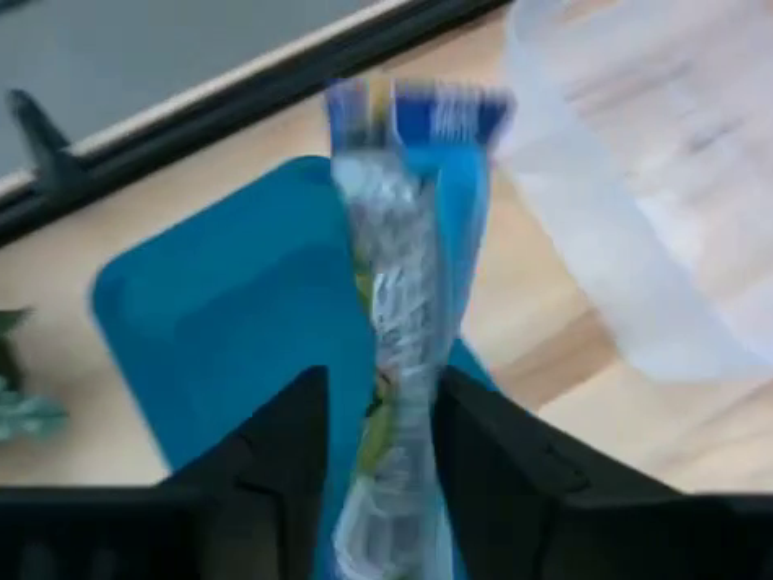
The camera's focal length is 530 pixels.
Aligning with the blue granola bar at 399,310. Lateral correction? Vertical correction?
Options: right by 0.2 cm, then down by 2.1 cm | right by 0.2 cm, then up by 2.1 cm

right by 0.2 cm, then up by 2.1 cm

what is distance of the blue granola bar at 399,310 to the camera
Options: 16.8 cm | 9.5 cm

9.5 cm

